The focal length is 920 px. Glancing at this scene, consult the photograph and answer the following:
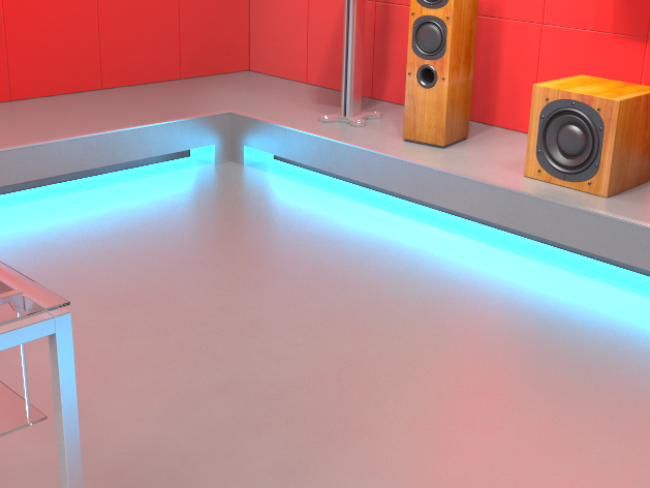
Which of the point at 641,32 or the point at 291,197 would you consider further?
the point at 291,197

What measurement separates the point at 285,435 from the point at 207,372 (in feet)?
1.25

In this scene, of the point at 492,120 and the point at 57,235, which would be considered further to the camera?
the point at 492,120

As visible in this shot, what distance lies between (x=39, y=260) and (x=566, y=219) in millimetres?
1861

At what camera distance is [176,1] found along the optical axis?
4993 millimetres

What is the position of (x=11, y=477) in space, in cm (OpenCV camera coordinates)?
(-69, 51, 207)

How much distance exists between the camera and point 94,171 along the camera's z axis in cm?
423

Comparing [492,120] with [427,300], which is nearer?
[427,300]

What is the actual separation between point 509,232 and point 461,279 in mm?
568

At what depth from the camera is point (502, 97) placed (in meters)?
4.23

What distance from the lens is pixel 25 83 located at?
4518 millimetres

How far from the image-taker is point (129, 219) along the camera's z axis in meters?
3.68

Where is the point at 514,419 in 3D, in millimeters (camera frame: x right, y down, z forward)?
(482, 446, 2327)

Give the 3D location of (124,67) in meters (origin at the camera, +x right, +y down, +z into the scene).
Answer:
(-1.06, -0.93, 4.88)

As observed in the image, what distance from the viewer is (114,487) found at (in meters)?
2.04

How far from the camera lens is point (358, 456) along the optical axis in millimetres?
2163

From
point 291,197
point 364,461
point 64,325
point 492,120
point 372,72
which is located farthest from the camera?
point 372,72

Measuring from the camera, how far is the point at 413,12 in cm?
377

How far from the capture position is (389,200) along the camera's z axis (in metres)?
4.01

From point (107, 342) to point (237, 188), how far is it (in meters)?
1.54

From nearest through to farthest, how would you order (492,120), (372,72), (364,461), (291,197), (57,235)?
(364,461), (57,235), (291,197), (492,120), (372,72)

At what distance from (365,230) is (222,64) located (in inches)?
82.8

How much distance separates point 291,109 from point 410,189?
106 centimetres
